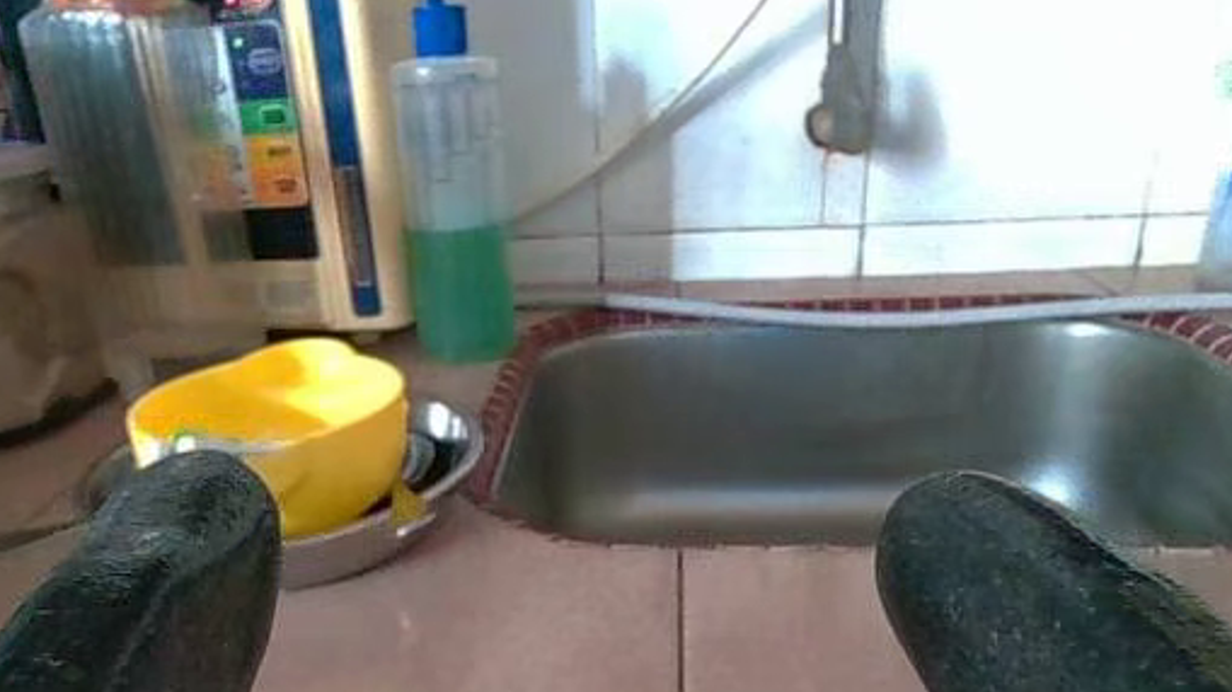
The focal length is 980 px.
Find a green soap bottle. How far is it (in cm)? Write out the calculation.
Position in the image: (446, 88)
Edges: (403, 178), (501, 170)
Size in the image = sqrt((501 - 403)^2 + (178 - 170)^2) = 98 px
Real size: about 5.6 cm
Depth = focal length * real size / size in the image = 980 * 5.6 / 98 = 56.0 cm
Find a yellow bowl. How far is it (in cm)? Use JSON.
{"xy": [315, 398], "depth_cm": 43.8}
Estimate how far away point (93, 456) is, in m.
0.49
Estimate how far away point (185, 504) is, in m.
0.09
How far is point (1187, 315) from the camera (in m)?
0.59
